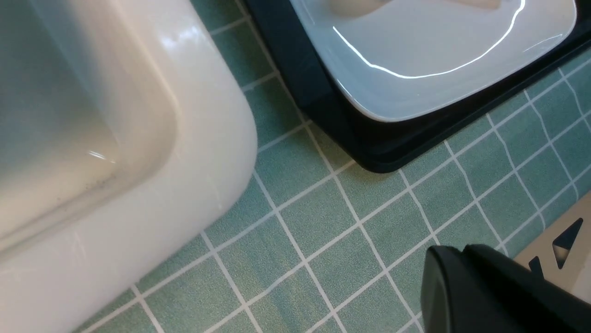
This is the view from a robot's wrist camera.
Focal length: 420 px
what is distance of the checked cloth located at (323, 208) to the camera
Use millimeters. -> 286 mm
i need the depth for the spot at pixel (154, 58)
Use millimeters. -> 118 mm
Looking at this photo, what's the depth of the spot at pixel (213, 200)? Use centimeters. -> 11.9 cm
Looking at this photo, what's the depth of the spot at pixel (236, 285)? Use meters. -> 0.262 m
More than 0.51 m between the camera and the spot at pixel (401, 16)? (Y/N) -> N
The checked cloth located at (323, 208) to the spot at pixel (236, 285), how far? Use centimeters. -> 7.6 cm
